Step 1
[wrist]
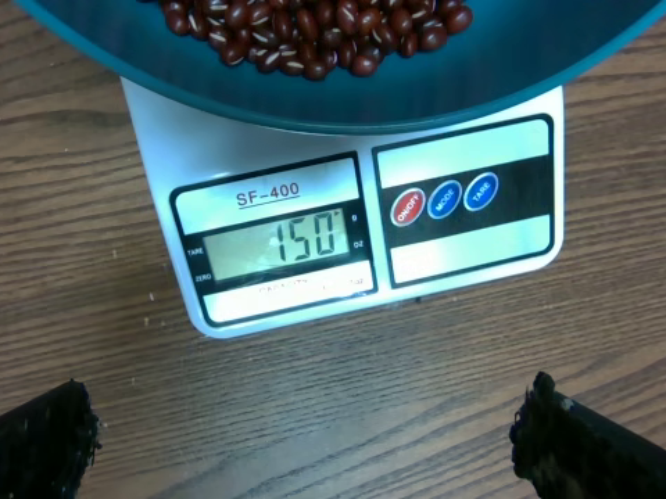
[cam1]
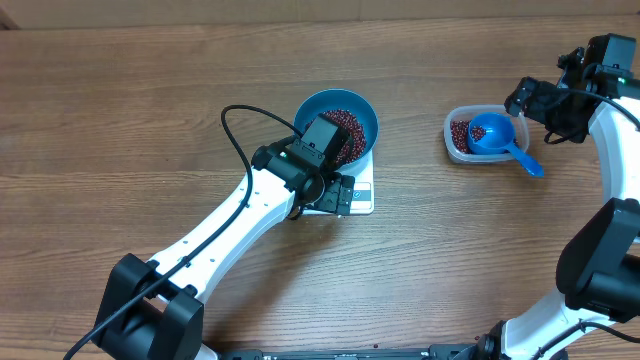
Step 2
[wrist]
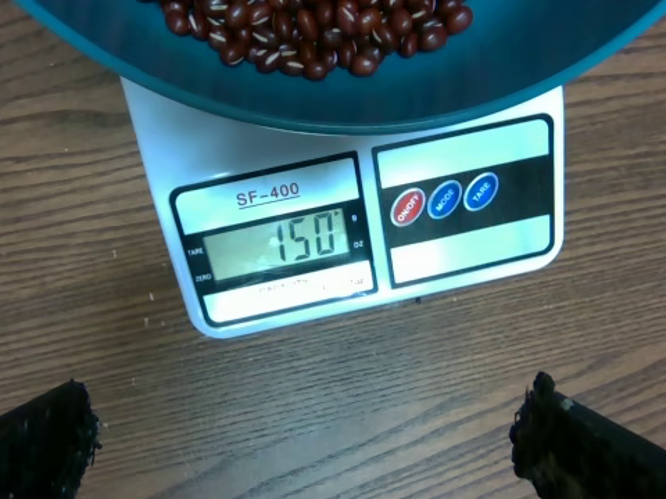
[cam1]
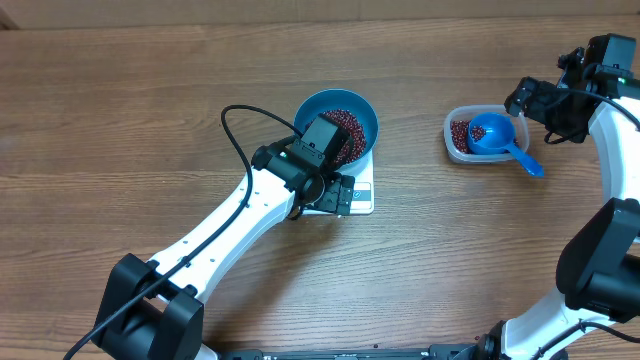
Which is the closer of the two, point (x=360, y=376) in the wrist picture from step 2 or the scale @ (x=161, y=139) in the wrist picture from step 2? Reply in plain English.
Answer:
Going with the scale @ (x=161, y=139) in the wrist picture from step 2.
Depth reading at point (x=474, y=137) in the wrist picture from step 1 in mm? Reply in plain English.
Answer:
Looks like 168 mm.
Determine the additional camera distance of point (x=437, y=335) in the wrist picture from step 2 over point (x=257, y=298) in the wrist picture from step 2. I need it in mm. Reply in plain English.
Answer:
It's 29 mm farther away.
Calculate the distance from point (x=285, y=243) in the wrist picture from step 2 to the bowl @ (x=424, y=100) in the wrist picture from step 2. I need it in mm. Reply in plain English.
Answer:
Roughly 87 mm in a straight line.
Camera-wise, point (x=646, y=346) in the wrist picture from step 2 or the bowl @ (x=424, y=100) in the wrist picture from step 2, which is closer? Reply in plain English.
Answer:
The bowl @ (x=424, y=100) in the wrist picture from step 2, it seems.
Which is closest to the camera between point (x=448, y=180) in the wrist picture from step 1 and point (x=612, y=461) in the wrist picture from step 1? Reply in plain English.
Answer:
That would be point (x=612, y=461) in the wrist picture from step 1.
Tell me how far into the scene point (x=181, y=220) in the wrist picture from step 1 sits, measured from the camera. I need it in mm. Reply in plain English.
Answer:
I'd say 162 mm.
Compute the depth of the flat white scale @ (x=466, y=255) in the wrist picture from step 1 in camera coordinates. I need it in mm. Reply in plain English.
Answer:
I'd say 183 mm.
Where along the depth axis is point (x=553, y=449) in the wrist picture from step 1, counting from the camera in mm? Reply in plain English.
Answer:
The depth is 88 mm.
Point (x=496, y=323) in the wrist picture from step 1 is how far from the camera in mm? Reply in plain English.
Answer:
Estimated at 207 mm.
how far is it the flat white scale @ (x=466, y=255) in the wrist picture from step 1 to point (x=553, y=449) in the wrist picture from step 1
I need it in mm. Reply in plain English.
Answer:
Approximately 102 mm.
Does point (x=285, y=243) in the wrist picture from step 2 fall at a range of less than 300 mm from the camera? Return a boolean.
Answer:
True
